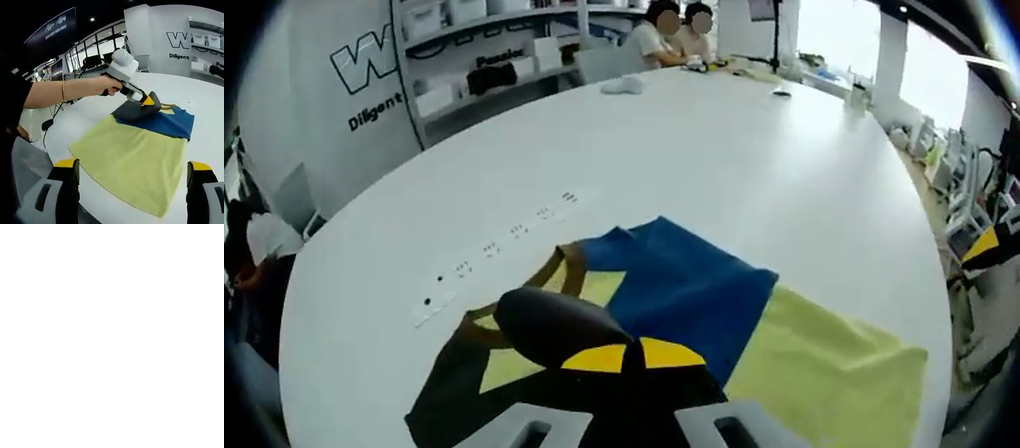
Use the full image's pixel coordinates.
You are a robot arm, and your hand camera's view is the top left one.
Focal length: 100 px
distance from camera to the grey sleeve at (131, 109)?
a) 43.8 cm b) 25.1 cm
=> a
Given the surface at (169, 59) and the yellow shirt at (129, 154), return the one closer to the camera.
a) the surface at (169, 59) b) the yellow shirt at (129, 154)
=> b
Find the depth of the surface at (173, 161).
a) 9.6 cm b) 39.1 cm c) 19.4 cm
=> c
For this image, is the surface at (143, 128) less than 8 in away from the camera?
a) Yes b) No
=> b
